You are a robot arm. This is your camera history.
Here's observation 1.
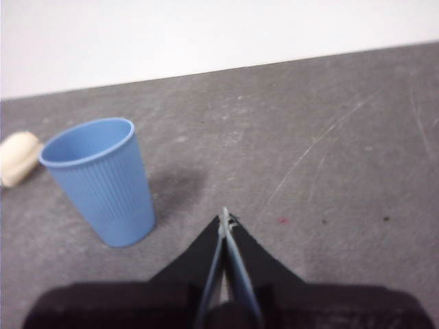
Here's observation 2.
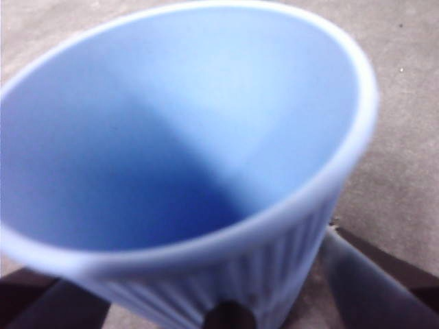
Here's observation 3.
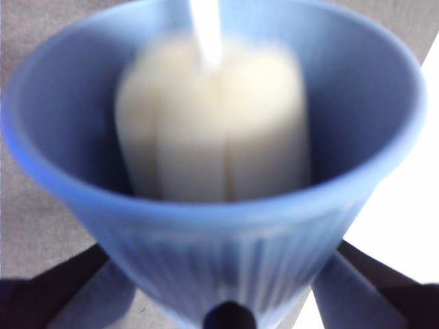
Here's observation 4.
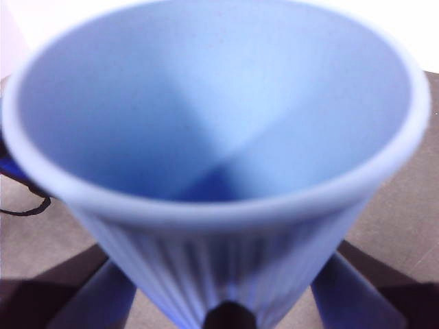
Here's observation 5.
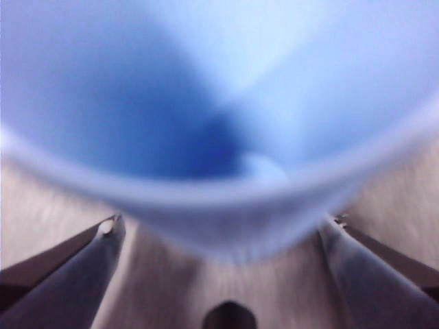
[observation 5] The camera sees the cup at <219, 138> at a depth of 123 millimetres.
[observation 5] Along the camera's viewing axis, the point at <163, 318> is 119 millimetres out.
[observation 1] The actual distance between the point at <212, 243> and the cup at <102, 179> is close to 189 millimetres.
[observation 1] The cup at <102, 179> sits 254 millimetres from the camera.
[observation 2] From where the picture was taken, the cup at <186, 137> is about 118 millimetres away.
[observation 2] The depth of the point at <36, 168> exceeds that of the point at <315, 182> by 32 millimetres.
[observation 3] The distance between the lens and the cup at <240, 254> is 54 millimetres.
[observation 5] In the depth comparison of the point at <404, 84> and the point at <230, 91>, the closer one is the point at <404, 84>.
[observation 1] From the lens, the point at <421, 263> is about 232 millimetres away.
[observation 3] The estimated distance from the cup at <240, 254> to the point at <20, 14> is 154 millimetres.
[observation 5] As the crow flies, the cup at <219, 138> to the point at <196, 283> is 59 millimetres.
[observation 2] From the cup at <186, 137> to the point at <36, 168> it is 53 millimetres.
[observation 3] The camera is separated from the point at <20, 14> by 140 millimetres.
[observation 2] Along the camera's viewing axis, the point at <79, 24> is 389 millimetres out.
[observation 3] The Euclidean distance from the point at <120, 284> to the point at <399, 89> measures 88 millimetres.
